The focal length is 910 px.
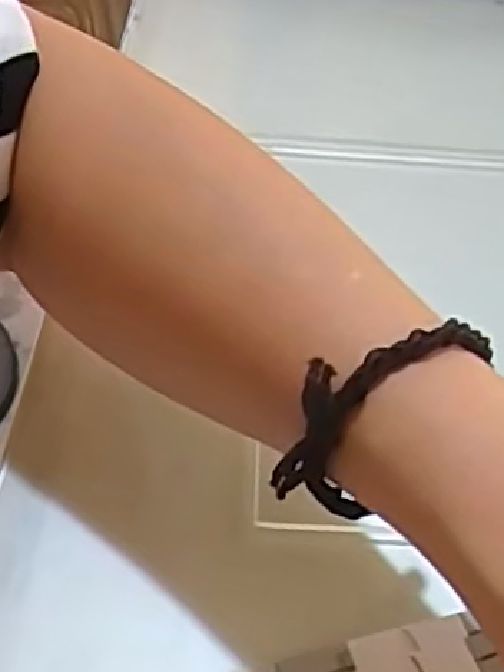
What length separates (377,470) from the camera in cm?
20.8

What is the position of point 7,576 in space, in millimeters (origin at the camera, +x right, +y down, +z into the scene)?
(-74, 73, 277)

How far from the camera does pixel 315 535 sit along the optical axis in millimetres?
284

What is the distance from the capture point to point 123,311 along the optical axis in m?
0.257

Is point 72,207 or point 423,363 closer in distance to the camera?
point 423,363

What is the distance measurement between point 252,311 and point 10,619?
12.1cm

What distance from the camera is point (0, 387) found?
1320 mm

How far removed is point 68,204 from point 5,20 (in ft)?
0.175

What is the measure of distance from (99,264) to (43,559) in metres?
0.094

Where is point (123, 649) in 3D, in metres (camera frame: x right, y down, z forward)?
(-0.037, 0.091, 0.259)

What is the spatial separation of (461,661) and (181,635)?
0.265ft

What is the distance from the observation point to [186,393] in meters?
0.270

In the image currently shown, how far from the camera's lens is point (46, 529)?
285mm

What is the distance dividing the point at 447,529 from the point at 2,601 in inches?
5.74

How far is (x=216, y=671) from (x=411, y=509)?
8.9 centimetres

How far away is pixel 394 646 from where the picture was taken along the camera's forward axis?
0.253 meters

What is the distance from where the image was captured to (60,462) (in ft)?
1.023

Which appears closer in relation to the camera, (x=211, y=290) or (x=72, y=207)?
(x=211, y=290)

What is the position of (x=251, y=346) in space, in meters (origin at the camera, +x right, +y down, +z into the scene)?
(0.000, 0.003, 0.225)

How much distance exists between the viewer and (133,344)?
267 millimetres
